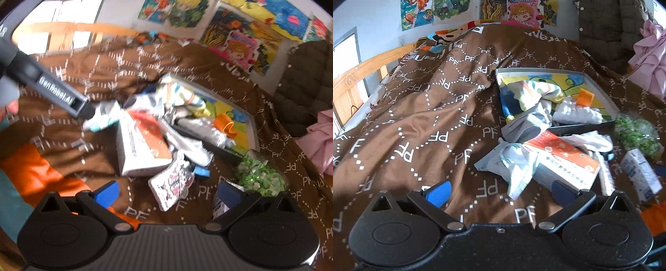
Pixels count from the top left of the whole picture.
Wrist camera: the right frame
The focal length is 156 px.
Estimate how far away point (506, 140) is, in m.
0.285
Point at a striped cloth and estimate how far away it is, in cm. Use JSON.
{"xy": [539, 92], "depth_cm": 35.5}
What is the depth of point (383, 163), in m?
0.155
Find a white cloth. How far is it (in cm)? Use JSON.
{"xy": [578, 112], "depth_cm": 33.5}
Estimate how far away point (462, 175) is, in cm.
22.0
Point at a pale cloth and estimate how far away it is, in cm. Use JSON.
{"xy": [512, 165], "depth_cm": 20.6}
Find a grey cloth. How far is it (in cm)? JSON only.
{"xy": [524, 125], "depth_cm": 24.9}
